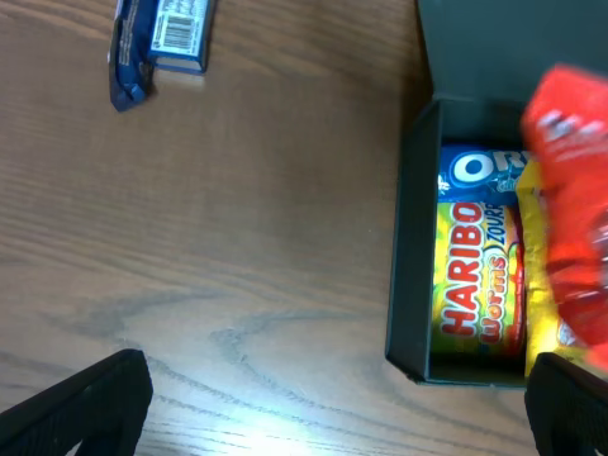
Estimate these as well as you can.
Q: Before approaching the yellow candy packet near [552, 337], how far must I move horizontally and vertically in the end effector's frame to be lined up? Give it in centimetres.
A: 15.5 cm right, 12.5 cm down
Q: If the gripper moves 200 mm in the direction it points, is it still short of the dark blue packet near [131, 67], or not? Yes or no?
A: yes
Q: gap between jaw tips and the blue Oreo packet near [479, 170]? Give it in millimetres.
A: approximately 245 mm
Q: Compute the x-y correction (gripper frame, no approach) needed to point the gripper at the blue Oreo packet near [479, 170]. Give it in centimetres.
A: 10.6 cm right, 2.2 cm down
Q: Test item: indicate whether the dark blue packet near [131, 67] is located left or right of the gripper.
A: left
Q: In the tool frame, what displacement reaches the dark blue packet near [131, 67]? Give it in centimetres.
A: 14.8 cm left, 4.7 cm up, 24.8 cm forward
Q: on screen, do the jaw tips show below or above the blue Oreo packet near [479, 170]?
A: below
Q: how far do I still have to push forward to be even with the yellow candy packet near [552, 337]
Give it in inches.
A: approximately 6.1 in
